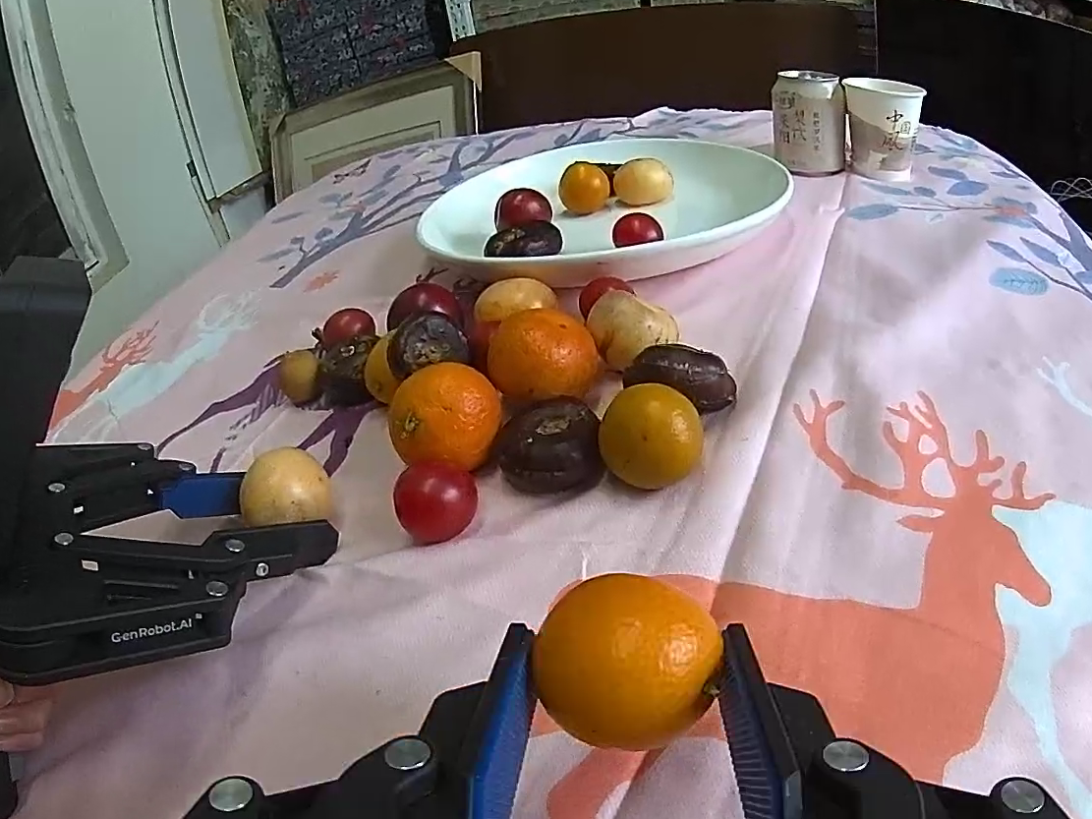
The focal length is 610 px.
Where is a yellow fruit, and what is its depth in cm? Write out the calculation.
Pixel: (627, 654)
Opposite edges: (550, 612), (701, 713)
Apparent span = √((701 - 550)² + (713 - 612)²) = 182 px
Actual span ≈ 3.4 cm
Distance from the camera = focal length · actual span / apparent span = 610 · 3.4 / 182 = 11.4 cm
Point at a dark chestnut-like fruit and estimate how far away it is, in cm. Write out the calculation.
Pixel: (546, 450)
Opposite edges: (496, 453), (598, 440)
Apparent span = √((598 - 496)² + (453 - 440)²) = 103 px
Actual span ≈ 3.9 cm
Distance from the camera = focal length · actual span / apparent span = 610 · 3.9 / 103 = 23.1 cm
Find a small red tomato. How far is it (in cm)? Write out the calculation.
Pixel: (436, 498)
Opposite edges: (435, 462), (435, 543)
Apparent span = 543 - 462 = 81 px
Actual span ≈ 2.8 cm
Distance from the camera = focal length · actual span / apparent span = 610 · 2.8 / 81 = 21.1 cm
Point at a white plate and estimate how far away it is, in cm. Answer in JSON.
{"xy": [731, 193], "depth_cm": 40.4}
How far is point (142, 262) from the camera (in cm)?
103.9
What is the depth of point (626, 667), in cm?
10.4
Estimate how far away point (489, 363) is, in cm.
24.4
